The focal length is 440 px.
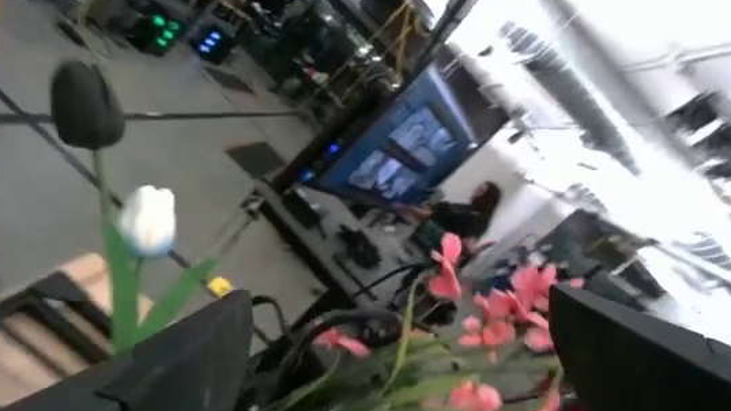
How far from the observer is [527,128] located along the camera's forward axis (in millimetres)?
4263

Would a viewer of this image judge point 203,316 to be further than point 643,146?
No

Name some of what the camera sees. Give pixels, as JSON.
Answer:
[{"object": "pink flowers", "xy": [489, 313]}]

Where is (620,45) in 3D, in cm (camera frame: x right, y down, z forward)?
(202.9, -127.3, 358.9)

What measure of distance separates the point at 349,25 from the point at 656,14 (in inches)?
111.24

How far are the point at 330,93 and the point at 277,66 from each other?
2.382ft

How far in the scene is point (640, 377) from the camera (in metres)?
0.08

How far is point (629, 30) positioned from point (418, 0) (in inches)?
78.68

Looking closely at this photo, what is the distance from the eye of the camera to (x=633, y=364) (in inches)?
3.04

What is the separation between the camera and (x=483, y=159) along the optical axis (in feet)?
14.52

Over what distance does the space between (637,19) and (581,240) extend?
6.469 feet

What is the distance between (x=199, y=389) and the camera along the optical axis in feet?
0.25

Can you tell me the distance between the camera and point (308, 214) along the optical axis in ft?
3.86

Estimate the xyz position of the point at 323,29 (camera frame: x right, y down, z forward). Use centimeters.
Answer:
(-46.5, -191.9, 487.5)

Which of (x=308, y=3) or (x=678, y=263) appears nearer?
(x=678, y=263)

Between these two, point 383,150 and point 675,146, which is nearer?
point 383,150

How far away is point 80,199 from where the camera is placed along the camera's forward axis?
2119mm

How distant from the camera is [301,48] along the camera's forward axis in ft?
16.39
